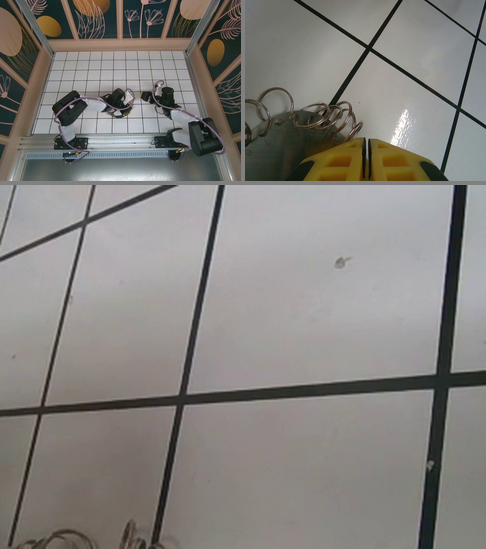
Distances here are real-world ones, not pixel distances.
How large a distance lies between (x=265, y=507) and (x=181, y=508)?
0.037 m

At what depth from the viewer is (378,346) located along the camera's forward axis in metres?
0.187

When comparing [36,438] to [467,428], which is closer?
[467,428]

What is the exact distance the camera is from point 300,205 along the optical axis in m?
0.228

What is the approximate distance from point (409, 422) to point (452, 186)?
6.9 centimetres

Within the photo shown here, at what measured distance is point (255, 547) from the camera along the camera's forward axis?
192 millimetres

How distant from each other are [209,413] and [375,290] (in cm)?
7.0

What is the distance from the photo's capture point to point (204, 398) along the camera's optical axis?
0.229 meters

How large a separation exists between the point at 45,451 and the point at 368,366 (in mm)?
167

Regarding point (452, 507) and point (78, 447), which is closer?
point (452, 507)

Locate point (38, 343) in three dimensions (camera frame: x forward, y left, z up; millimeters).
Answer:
(326, 104, 12)

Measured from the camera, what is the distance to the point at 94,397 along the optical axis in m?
0.276

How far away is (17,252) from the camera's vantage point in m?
0.381

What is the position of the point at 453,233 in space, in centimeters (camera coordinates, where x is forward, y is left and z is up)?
(18.3, -5.7, 3.6)

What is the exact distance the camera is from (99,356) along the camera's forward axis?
11.17 inches

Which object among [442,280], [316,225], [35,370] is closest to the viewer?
[442,280]

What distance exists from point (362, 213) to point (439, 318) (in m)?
0.049

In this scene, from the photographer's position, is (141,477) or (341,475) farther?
(141,477)

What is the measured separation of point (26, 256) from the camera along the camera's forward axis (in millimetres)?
370

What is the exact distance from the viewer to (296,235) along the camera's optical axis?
0.225 meters

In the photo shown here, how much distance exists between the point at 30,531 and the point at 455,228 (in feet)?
0.689

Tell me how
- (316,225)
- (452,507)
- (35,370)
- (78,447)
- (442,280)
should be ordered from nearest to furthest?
(452,507)
(442,280)
(316,225)
(78,447)
(35,370)

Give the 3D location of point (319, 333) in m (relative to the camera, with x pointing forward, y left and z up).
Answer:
(0.203, -0.023, 0.010)
